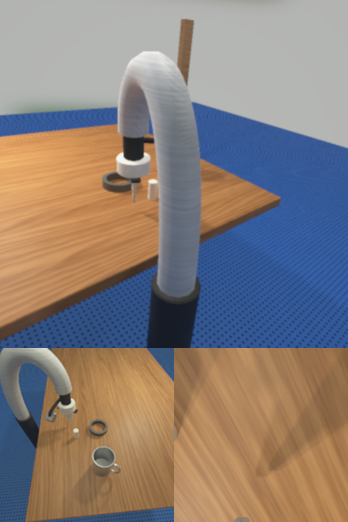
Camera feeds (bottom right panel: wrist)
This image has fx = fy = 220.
distance from camera to the point at column 310, row 377? Report lengths in inches. -> 6 inches
Is the point at column 176, row 372 more remote from the camera than the point at column 248, row 487? Write 1 for yes and 0 for no. -> 0
Tell me the distance from the viewpoint to the point at column 266, row 494. Report lengths in inches. -> 7 inches
So how far away from us is the point at column 200, row 379 in this picture? Report lengths in inches. -> 6 inches
Please verify whether the lens is less than 3.9 inches from the point at column 322, row 476. Write 1 for yes and 0 for no. -> 0
Estimate depth: the point at column 293, row 429. Report lengths in inches. -> 6 inches
Quick check: how far is the point at column 310, row 377 from the point at column 248, row 487? Report lengths in inches. -> 4 inches
